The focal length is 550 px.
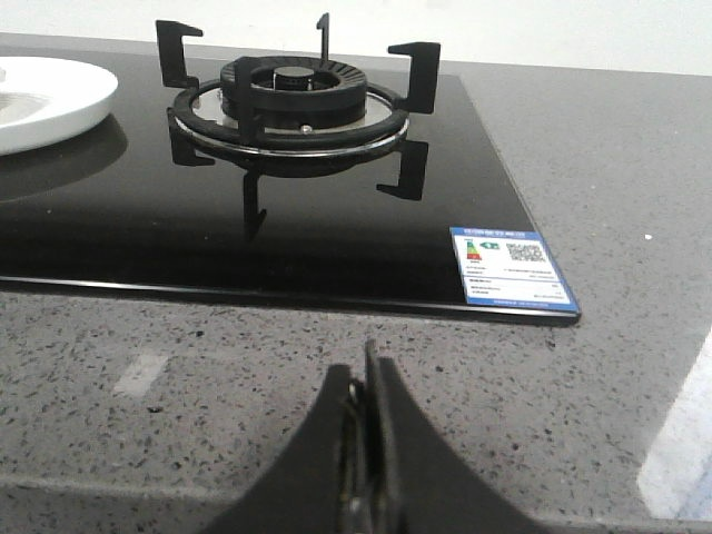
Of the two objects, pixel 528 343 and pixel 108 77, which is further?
pixel 108 77

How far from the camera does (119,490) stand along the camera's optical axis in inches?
6.08

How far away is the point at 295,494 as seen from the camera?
0.07 meters

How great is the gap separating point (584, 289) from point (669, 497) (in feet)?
0.36

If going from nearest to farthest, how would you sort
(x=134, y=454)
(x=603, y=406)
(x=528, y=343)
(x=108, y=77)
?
(x=134, y=454) → (x=603, y=406) → (x=528, y=343) → (x=108, y=77)

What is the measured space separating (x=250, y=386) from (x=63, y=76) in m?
0.36

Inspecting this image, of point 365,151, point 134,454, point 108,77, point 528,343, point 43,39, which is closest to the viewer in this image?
point 134,454

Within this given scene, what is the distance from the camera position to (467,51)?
674 millimetres

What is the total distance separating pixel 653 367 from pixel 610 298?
4.5 cm

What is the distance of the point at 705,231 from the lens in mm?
317

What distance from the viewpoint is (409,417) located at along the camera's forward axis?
0.09 metres

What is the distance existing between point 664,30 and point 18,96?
0.68 metres

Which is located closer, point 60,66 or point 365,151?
point 365,151

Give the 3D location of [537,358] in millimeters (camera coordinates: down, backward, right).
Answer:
(40, -213, 72)

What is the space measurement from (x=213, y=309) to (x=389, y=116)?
0.24 metres

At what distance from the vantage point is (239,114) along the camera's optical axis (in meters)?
0.36

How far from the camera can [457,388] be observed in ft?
0.64

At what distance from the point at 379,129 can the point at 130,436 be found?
27.3 cm

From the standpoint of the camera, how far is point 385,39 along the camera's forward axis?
66.8 centimetres

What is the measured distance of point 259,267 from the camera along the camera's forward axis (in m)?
0.25

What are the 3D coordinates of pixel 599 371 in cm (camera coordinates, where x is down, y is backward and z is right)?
(4.4, -20.9, 9.3)

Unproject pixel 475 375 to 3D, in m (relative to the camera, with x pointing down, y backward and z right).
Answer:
(0.045, -0.202, 0.045)

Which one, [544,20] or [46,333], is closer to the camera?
[46,333]
